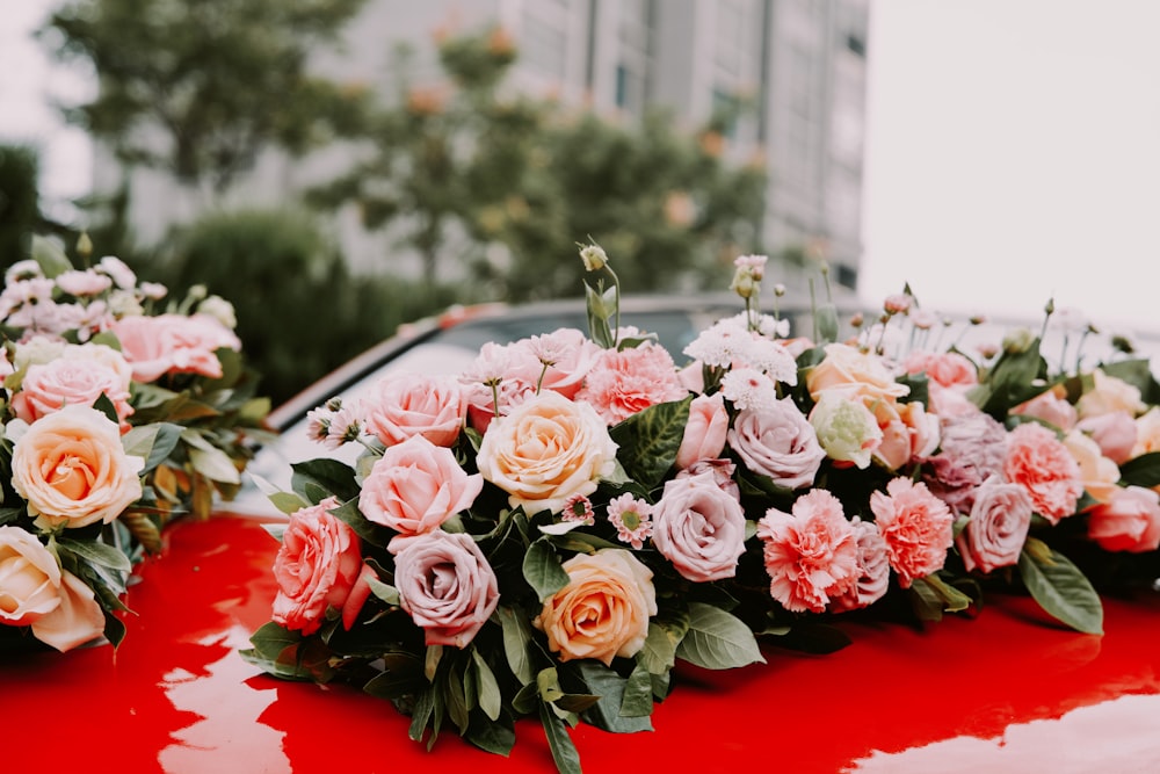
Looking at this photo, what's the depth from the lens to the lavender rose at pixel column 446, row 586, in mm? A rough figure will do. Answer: The lavender rose at pixel column 446, row 586 sits 812 millimetres from the camera.
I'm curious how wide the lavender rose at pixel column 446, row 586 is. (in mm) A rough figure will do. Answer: The lavender rose at pixel column 446, row 586 measures 63 millimetres across.
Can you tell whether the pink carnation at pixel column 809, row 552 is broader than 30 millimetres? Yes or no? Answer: yes
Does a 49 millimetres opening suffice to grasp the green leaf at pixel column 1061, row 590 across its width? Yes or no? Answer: yes
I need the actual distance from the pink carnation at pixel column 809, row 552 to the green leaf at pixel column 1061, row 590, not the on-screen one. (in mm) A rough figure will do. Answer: As the crow flies, the pink carnation at pixel column 809, row 552 to the green leaf at pixel column 1061, row 590 is 237 millimetres.
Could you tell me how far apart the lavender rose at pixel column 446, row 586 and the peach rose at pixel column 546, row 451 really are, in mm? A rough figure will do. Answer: The peach rose at pixel column 546, row 451 lies at a distance from the lavender rose at pixel column 446, row 586 of about 92 millimetres.
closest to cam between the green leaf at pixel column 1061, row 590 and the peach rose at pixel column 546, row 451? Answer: Of the two, the green leaf at pixel column 1061, row 590 and the peach rose at pixel column 546, row 451, the one nearest the camera is the peach rose.
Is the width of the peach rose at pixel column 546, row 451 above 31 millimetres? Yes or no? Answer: yes
